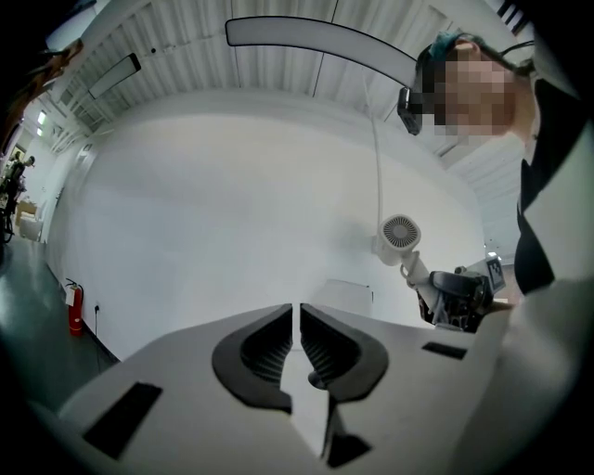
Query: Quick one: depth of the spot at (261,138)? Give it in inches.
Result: Approx. 30.9 in
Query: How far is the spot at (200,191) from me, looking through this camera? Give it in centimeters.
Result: Approx. 66.6 cm
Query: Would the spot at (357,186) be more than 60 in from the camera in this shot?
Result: No
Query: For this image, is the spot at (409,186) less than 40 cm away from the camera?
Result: No
